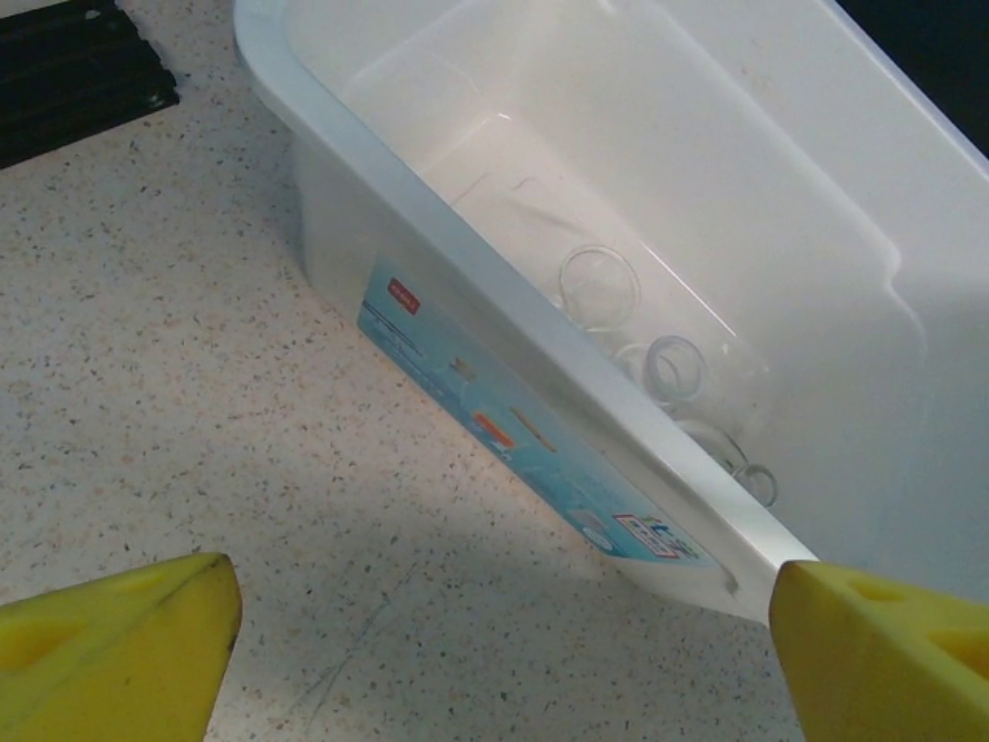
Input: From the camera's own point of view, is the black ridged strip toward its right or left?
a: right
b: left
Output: b
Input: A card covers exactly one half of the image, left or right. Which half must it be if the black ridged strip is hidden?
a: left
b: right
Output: a
